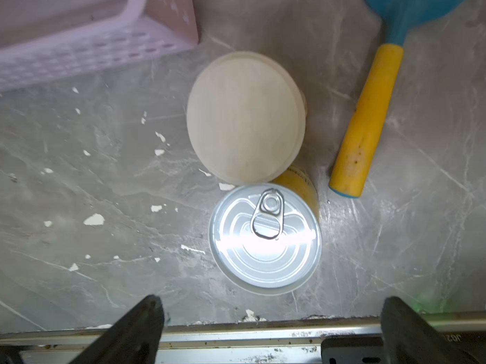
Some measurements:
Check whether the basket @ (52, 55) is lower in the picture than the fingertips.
no

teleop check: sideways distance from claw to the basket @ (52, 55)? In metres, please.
left: 0.135

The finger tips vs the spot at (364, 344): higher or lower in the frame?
higher

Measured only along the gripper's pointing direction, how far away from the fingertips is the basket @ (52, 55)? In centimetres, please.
9.8

